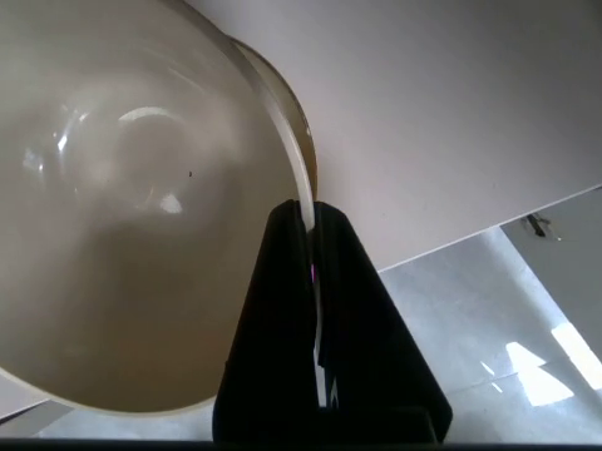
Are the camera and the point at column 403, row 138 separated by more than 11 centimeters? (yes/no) Yes
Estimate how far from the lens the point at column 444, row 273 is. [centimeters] 61.1 centimeters
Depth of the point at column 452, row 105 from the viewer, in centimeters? 19.1 centimeters
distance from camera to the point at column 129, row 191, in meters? 0.199 meters
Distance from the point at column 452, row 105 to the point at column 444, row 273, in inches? 18.1 inches
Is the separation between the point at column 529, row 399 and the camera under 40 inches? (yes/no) Yes
